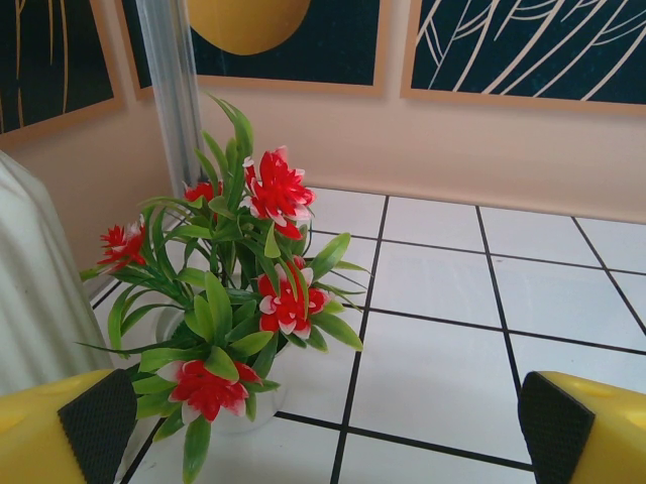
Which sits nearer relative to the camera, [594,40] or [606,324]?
[606,324]

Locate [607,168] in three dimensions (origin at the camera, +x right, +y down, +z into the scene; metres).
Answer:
(0.313, -0.083, 0.433)

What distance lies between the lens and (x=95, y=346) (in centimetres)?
15.6

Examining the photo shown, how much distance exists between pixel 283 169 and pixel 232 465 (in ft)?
0.511

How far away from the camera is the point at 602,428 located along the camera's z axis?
6.8 centimetres

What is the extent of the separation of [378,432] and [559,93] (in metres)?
0.388

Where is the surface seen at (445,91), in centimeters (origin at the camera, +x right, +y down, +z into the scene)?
(13.5, -16.7, 43.2)

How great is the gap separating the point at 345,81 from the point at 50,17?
10.97 inches

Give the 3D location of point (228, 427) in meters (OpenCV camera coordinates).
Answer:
(-0.050, 0.099, 0.215)

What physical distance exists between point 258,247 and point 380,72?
0.356 m

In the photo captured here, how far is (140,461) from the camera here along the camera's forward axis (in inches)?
7.93

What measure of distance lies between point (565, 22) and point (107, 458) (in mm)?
480

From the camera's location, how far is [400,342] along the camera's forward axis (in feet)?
0.899

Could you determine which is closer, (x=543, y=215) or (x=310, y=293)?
(x=310, y=293)

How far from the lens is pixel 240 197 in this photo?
0.527 feet

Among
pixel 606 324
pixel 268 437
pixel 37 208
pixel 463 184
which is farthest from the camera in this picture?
pixel 463 184

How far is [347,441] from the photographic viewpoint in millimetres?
213

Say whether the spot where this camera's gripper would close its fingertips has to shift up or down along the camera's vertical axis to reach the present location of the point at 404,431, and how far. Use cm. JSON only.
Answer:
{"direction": "down", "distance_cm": 6.9}

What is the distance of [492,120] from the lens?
17.16 inches

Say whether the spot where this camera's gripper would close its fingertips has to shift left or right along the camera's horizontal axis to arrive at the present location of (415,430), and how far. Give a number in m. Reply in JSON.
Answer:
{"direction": "right", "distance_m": 0.051}

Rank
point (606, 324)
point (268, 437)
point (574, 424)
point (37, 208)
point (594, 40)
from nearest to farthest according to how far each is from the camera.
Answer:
point (574, 424) → point (37, 208) → point (268, 437) → point (606, 324) → point (594, 40)

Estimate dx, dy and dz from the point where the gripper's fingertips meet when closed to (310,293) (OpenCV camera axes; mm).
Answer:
(-6, -14, 67)

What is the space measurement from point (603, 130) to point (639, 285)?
17.9 cm

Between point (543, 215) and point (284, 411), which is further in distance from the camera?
point (543, 215)

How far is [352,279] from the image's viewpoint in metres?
0.332

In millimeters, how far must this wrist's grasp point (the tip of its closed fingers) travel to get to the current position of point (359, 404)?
152

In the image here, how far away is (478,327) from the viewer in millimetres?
287
